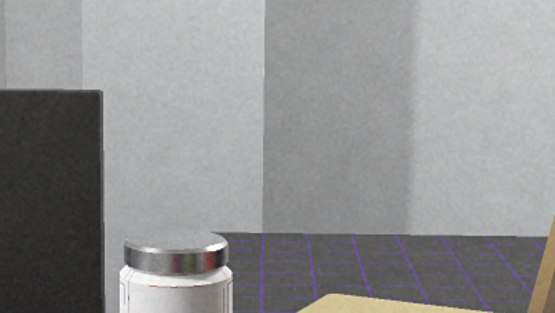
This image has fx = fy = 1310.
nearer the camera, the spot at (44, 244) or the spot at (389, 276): the spot at (389, 276)
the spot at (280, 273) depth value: 1.30 m
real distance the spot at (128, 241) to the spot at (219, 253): 0.05 m
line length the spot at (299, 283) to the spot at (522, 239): 0.34 m
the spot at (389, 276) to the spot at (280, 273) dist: 0.11 m
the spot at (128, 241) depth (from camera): 0.74 m
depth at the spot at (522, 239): 1.49 m
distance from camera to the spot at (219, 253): 0.74 m
